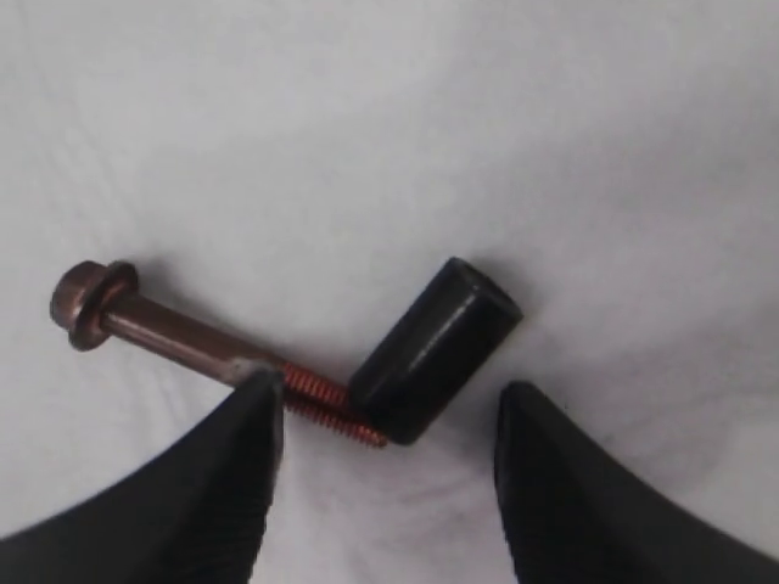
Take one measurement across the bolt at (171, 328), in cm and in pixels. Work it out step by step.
Actual span ~ 6.1 cm
Edge pixels: (54, 290), (334, 382)
Span in pixels = sqrt((334 - 54)**2 + (382 - 290)**2) = 295 px
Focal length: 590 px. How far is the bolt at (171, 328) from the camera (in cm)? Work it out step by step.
Depth = focal length * actual span / span in pixels = 590 * 6.1 / 295 = 12.2 cm
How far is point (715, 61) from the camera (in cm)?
11.3
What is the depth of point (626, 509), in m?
0.077
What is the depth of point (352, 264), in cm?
12.6
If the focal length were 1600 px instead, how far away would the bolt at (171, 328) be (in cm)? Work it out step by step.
Depth = focal length * actual span / span in pixels = 1600 * 6.1 / 295 = 33.1 cm
